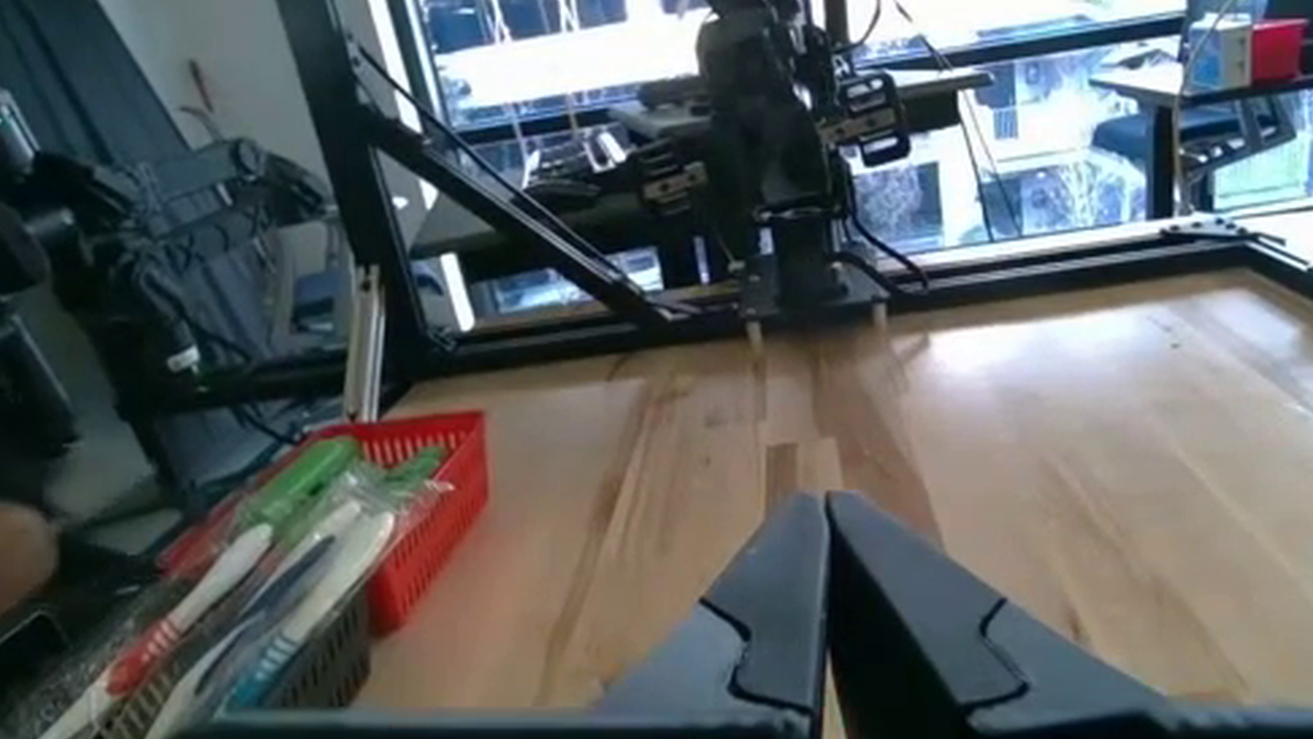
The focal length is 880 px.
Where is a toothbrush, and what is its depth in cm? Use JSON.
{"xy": [236, 561], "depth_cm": 37.8}
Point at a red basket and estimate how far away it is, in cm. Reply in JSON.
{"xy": [404, 588], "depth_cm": 42.5}
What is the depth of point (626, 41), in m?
3.618
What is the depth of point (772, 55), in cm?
56.1
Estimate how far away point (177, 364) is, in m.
0.809
